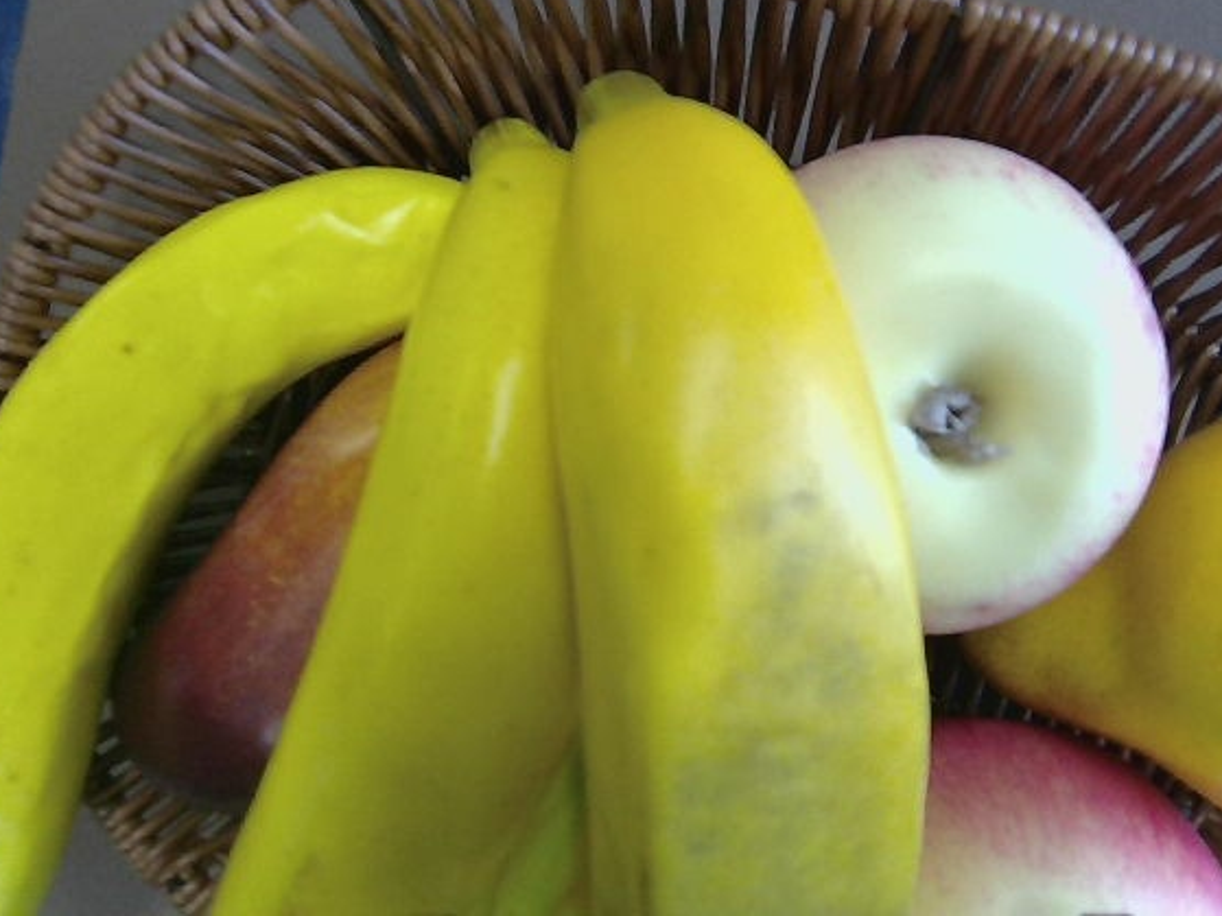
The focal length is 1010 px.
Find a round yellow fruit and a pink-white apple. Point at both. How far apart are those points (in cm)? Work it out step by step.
Round yellow fruit: at (1207, 648), depth ≈ 15.1 cm
Pink-white apple: at (1008, 331), depth ≈ 13.9 cm
Offset in the image plane ≈ 5.8 cm
Depth offset = 15.1 - 13.9 = 1.2 cm
Straight-line distance = sqrt(offset in the image plane^2 + depth offset^2) = sqrt(5.8^2 + 1.2^2) = 5.9 cm
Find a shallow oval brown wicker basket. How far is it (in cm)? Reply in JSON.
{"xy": [368, 47], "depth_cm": 18.9}
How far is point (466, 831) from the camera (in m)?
0.142
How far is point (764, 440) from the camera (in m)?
0.108
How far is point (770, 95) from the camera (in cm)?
18.8
